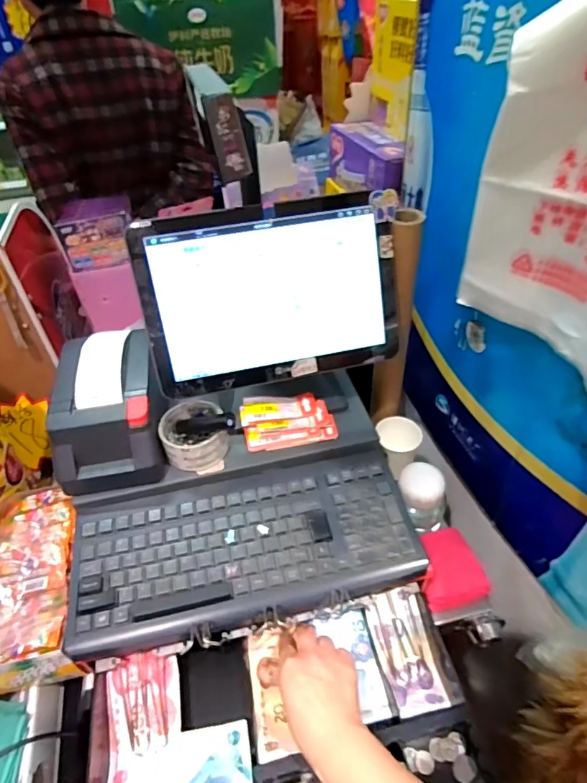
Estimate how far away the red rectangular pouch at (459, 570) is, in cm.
62.3
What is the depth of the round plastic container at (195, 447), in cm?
60.8
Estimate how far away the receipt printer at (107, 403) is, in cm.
61.0
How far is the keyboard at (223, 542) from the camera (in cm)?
54.2
